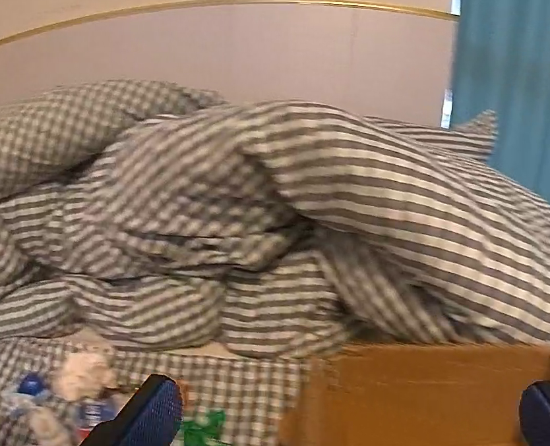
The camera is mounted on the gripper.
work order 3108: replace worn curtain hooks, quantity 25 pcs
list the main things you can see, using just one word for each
bedding, headboard, curtain, box, gripper
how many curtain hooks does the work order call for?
25 pcs
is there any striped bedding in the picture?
yes, there is
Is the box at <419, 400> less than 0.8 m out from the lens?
yep
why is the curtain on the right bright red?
it's not red, the curtain is blue.
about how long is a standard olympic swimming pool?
an olympic pool is 50 metres long.
